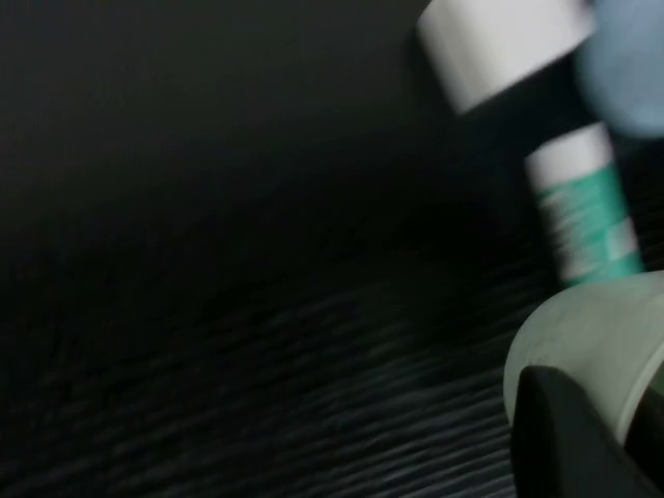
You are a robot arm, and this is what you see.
the white cube located at (503, 47) distance to camera	21.8 cm
lens-to-surface at (167, 329) distance	22.4 cm
the surface at (175, 362) depth	22.4 cm
range to the surface at (221, 482)	22.5 cm
the surface at (437, 362) depth value	24.0 cm
